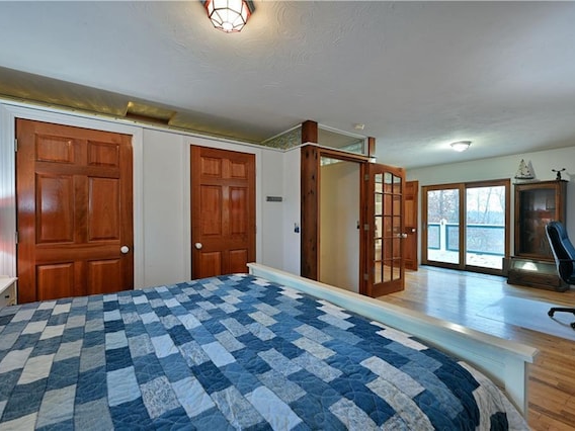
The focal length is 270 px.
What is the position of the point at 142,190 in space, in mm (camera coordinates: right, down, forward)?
(-1498, -257, 2760)

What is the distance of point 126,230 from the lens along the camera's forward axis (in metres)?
2.69

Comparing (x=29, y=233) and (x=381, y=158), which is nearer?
(x=29, y=233)

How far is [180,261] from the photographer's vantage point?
9.73 feet

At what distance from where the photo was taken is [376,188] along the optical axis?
408cm

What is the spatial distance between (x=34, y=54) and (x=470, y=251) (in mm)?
7134

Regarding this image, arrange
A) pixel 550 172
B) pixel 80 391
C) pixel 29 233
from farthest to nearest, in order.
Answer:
1. pixel 550 172
2. pixel 29 233
3. pixel 80 391

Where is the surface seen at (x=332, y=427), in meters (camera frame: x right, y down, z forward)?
(0.11, 0.53, 0.66)

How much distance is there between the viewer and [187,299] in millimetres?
1667

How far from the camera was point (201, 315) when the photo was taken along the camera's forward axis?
1408mm

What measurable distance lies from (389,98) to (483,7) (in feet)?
3.86

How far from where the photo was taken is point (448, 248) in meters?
6.13

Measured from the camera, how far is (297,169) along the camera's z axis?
3.51 meters

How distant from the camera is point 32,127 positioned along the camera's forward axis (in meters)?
2.31

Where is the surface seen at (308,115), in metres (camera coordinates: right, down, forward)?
(0.25, -1.17, 3.13)

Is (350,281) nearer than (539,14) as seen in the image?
No

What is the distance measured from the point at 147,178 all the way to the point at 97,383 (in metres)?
2.34

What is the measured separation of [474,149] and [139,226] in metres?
5.29

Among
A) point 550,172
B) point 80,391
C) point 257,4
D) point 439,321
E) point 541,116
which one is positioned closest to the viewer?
point 80,391

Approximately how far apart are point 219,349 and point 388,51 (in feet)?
6.93

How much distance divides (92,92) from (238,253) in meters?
2.23

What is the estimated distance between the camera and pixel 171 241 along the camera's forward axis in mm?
2928

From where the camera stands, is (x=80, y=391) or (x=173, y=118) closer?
(x=80, y=391)
